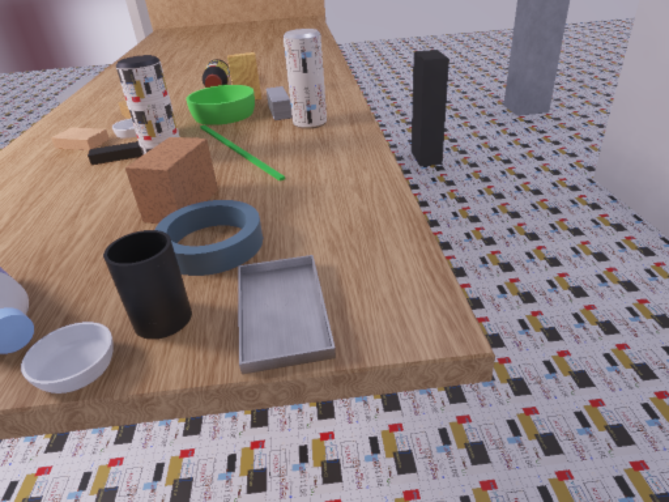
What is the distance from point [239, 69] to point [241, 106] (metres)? 0.12 m
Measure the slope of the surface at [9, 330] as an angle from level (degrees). 90°
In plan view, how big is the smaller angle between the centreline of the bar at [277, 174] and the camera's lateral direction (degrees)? 55°
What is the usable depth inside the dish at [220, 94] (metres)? 0.03 m
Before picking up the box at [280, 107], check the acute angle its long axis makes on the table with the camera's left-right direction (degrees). 77°
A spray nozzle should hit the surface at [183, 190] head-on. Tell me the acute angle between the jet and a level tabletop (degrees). 0°
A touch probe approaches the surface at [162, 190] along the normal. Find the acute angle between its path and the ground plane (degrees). 0°
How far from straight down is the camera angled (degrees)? 56°
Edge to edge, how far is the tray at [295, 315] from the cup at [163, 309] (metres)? 0.04 m
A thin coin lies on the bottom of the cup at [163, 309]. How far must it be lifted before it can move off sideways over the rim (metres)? 0.07 m
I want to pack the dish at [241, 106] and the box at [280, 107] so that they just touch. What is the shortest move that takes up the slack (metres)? 0.02 m
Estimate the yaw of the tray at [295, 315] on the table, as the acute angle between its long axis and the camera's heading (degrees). 7°
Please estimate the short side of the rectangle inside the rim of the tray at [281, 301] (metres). 0.06 m
